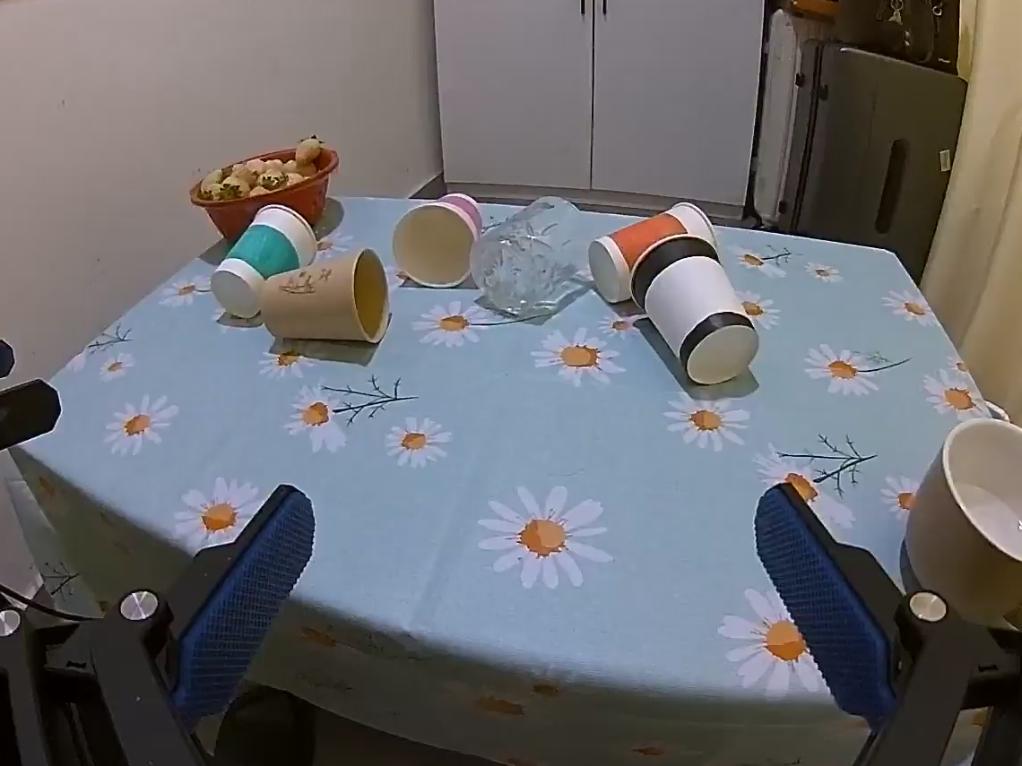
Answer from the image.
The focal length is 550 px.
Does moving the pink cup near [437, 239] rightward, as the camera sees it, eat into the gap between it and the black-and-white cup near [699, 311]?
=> yes
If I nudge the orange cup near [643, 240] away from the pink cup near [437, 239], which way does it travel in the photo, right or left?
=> right
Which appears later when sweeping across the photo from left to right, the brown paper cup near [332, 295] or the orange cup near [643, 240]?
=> the orange cup
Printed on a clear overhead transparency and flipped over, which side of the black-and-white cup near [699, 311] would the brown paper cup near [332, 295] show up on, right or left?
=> right
